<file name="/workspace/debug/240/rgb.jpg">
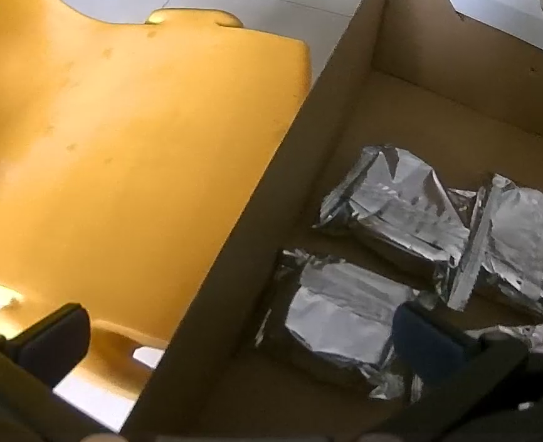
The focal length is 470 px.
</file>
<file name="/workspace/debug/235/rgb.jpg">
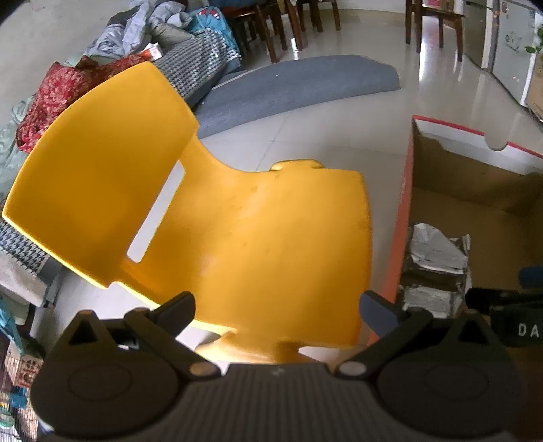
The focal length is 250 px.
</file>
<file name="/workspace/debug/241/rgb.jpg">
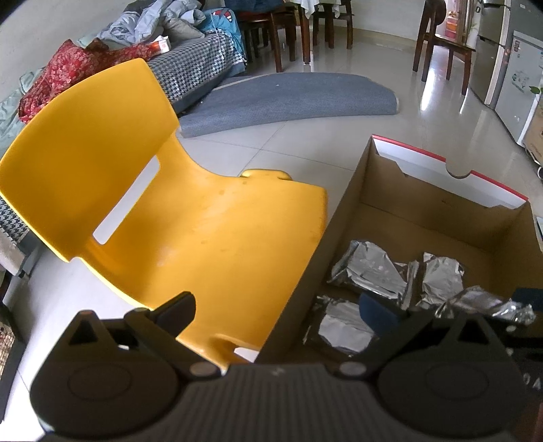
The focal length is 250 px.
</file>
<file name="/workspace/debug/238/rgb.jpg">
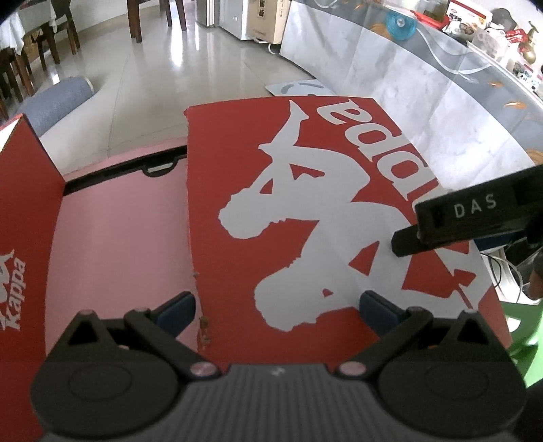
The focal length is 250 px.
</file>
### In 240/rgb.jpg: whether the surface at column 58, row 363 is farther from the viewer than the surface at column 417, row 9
no

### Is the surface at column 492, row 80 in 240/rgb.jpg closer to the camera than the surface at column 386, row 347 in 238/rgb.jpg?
no

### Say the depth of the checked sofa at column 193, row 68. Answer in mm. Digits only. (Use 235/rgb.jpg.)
996

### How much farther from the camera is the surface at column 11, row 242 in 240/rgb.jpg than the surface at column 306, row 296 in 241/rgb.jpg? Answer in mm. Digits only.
71

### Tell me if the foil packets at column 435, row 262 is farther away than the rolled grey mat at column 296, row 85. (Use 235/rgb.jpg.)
no

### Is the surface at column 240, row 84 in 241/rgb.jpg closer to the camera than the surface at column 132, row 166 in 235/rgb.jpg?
no

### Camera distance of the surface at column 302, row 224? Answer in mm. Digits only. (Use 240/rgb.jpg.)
269

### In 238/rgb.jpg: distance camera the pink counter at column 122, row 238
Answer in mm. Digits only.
208

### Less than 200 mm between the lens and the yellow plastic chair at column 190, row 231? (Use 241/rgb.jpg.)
no

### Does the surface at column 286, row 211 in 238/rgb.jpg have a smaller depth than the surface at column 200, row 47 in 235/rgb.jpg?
yes

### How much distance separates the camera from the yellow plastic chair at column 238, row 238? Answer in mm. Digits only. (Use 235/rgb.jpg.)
358

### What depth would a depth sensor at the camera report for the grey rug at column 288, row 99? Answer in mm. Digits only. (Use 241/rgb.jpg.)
966

